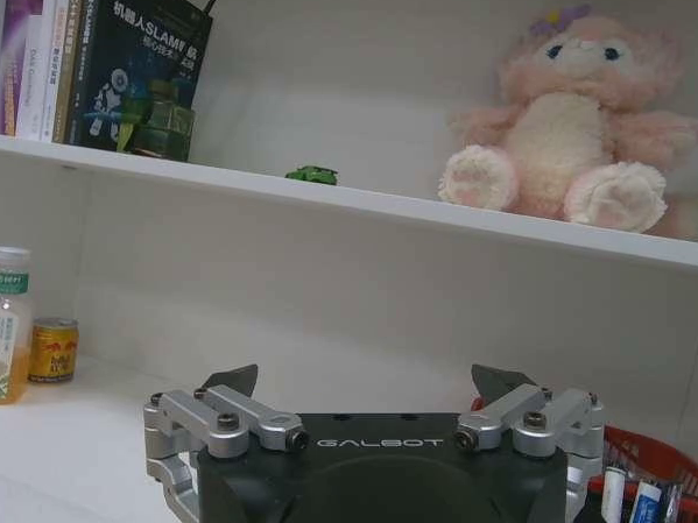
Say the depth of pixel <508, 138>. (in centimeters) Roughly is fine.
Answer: 52 centimeters, roughly.
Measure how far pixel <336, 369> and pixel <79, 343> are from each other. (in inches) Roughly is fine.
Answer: About 19 inches, straight-line.
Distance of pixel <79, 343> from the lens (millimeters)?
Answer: Close to 812 millimeters.
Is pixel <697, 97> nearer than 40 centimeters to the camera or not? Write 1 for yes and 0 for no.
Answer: 0
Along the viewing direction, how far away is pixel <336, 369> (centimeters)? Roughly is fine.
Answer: Roughly 69 centimeters from the viewpoint.
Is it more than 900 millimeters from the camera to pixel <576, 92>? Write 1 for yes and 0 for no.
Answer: 0
